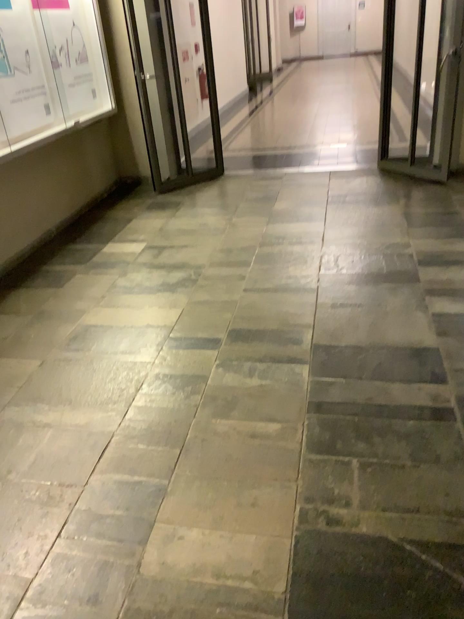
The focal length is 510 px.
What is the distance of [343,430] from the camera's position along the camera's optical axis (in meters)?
1.98

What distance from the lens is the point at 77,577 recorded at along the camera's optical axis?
154cm

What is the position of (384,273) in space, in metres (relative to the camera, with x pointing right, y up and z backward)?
(0.94, 0.18, -3.14)

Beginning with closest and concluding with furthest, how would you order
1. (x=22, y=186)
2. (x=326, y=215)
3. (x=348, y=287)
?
(x=348, y=287) → (x=22, y=186) → (x=326, y=215)

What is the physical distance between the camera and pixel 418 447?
6.11 feet

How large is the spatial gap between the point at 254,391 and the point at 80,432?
75 centimetres

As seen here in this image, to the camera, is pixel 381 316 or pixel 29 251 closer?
pixel 381 316

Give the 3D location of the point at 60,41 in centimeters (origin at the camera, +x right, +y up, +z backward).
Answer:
(-140, 215, -422)

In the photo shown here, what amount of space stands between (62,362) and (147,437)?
0.79 meters

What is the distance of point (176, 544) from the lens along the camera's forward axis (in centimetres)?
161

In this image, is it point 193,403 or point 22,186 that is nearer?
point 193,403

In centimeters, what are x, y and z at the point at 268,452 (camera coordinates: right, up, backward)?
(14, -56, -192)

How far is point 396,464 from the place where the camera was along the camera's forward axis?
1808 millimetres

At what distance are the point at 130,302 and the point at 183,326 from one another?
1.62 feet

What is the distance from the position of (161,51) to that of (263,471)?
13.6 ft

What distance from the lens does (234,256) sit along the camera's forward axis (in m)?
3.58

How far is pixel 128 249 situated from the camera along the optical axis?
12.8 ft

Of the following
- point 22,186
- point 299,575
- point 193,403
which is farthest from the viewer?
point 22,186

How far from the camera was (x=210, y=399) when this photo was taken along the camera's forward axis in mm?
2230

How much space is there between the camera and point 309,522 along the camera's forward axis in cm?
163

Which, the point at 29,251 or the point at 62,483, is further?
the point at 29,251

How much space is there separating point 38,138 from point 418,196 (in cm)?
310

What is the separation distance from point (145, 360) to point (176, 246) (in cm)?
148
